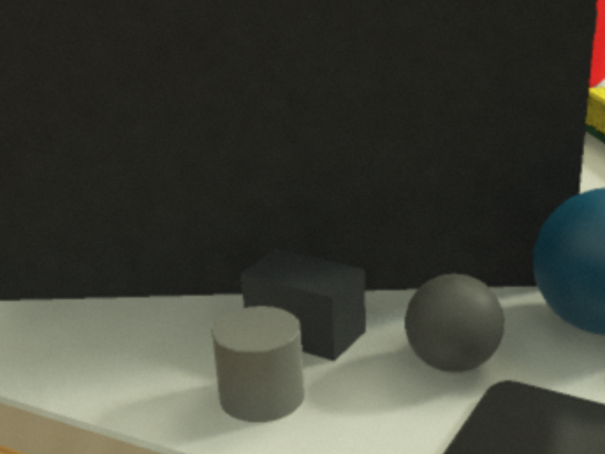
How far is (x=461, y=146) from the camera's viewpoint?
45.9cm

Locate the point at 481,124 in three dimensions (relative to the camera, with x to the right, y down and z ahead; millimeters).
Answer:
(83, -48, 454)

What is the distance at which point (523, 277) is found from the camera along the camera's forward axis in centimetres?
48.8

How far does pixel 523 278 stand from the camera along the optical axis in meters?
0.488

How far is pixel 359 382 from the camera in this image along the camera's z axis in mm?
419

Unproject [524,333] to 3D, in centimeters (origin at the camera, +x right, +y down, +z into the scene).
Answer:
(10.4, 5.0, 44.9)

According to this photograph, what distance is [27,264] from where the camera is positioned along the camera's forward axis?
49.5 cm

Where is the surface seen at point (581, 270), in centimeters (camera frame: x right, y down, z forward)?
(11.8, 1.9, 41.2)

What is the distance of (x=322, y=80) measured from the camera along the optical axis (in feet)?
1.470

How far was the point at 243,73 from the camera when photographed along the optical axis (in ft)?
1.470

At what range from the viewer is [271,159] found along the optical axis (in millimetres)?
465

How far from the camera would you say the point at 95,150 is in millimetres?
467
